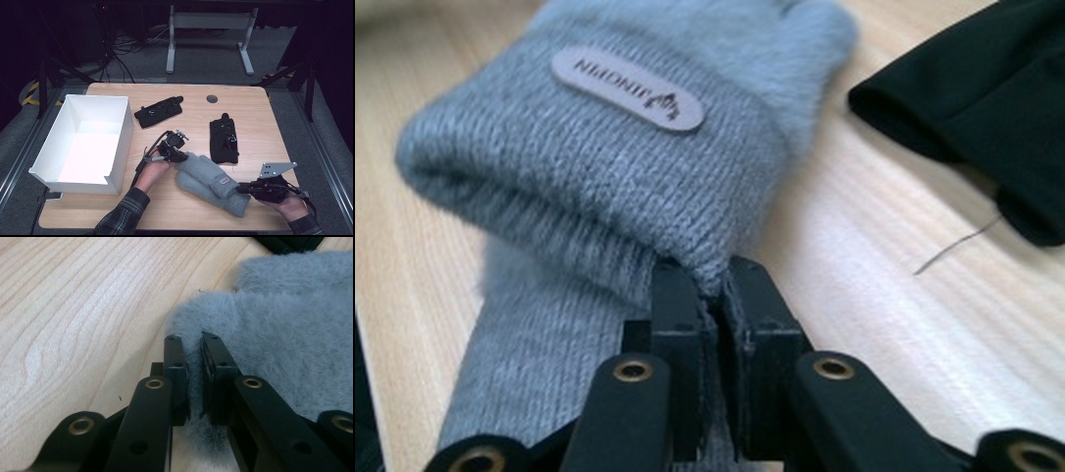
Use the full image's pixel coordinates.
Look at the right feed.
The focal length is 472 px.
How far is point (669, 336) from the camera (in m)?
0.073
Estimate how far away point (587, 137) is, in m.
0.098
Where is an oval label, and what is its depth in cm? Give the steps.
Pixel: (628, 89)
Opposite edges: (556, 53), (701, 121)
Size in pixels = √((701 - 556)² + (121 - 53)²) = 160 px
Physical size ≈ 4.0 cm
Distance from the camera = focal length · physical size / size in pixels = 472 · 4.0 / 160 = 11.8 cm
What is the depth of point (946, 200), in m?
0.159
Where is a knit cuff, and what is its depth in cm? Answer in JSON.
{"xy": [693, 241], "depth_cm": 9.3}
